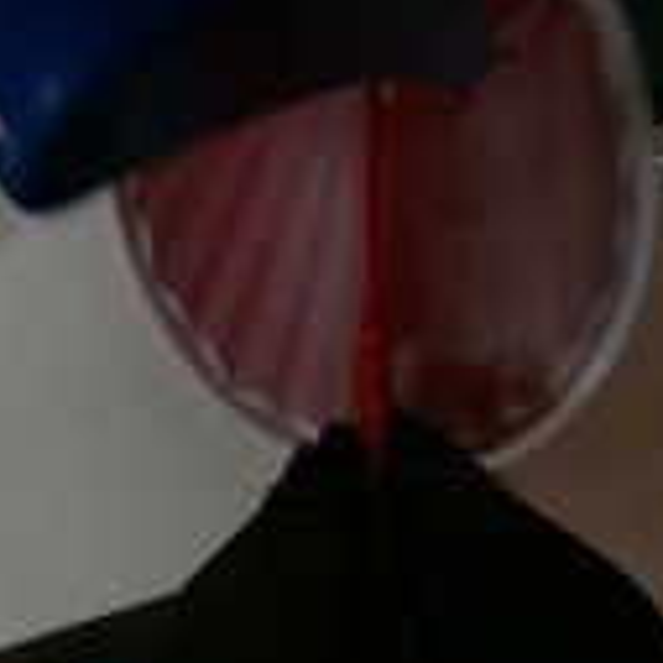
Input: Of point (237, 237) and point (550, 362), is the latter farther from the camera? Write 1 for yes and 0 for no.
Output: 0
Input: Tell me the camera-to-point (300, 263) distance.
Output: Maybe 21.8 cm.
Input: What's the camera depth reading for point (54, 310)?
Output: 33.4 cm or so.
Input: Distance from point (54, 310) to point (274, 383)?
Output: 16.3 cm or so.
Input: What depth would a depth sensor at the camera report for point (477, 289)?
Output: It's 20.2 cm away.
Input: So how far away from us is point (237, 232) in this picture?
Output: Maybe 21.0 cm.
